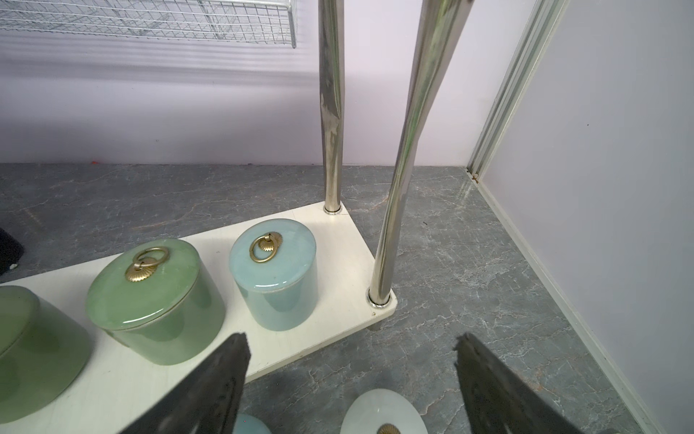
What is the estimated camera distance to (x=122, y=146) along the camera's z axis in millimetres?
541

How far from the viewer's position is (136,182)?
0.522 meters

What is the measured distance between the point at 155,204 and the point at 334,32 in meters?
0.468

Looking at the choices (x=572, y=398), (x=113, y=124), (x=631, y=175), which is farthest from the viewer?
(x=113, y=124)

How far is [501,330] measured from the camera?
35.1 centimetres

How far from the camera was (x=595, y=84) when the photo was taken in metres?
0.370

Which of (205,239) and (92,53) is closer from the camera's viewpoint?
(205,239)

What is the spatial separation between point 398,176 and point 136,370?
0.296 metres

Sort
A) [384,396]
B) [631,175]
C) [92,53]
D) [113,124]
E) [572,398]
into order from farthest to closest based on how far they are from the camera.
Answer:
1. [113,124]
2. [92,53]
3. [631,175]
4. [572,398]
5. [384,396]

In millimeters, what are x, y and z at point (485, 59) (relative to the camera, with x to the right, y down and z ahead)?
(282, -292, 502)

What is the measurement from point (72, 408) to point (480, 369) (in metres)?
0.329

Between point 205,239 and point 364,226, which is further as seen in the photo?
point 364,226

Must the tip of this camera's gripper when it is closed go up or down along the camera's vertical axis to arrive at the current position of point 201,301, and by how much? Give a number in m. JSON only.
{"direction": "down", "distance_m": 0.027}

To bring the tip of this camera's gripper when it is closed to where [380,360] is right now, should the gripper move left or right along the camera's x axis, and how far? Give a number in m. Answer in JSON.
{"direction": "right", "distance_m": 0.040}

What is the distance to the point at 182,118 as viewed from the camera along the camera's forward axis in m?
0.518

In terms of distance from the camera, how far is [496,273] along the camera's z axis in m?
0.420

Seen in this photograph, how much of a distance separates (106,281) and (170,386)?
10.7 cm

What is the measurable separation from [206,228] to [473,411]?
0.474m

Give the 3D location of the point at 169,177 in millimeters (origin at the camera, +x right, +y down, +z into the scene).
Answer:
(-399, -71, 540)

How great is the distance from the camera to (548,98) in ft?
1.468

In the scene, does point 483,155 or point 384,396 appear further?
point 483,155

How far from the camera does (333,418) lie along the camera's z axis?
268 millimetres

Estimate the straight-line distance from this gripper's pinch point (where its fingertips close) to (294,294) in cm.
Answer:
14.4

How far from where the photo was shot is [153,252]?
0.213 metres

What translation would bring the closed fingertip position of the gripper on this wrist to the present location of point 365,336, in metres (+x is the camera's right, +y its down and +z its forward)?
(0.022, 0.108, 0.236)

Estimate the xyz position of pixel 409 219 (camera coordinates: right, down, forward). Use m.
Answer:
(0.125, 0.015, 0.500)

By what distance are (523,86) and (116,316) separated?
0.699m
